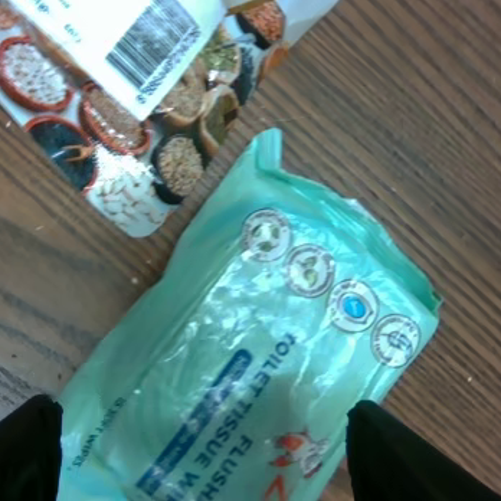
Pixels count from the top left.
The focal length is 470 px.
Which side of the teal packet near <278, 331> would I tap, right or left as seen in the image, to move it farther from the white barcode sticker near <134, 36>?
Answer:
left
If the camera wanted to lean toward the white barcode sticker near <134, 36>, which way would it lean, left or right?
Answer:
left
